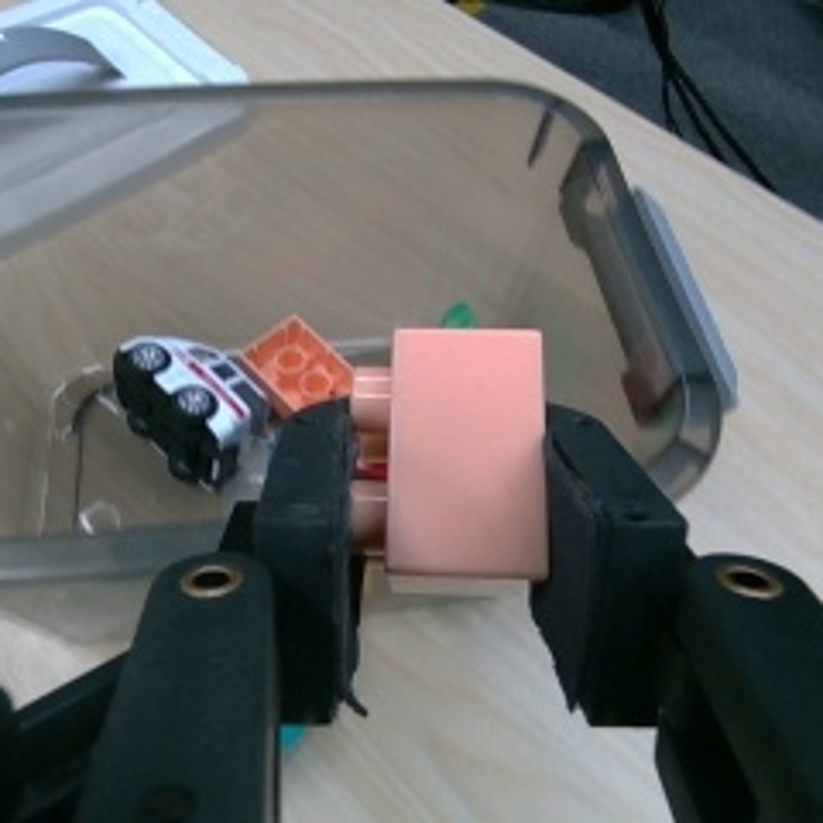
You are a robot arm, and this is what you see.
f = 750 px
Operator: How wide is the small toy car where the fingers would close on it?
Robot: ~2.5 in
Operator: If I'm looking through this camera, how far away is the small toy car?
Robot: ~11.0 in
